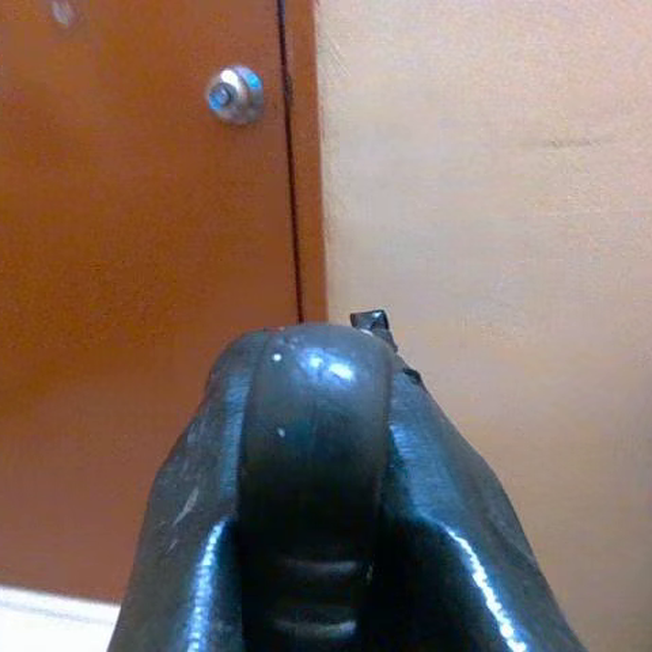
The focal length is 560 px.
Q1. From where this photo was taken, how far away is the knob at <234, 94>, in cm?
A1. 59.5

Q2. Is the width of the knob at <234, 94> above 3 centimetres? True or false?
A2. true

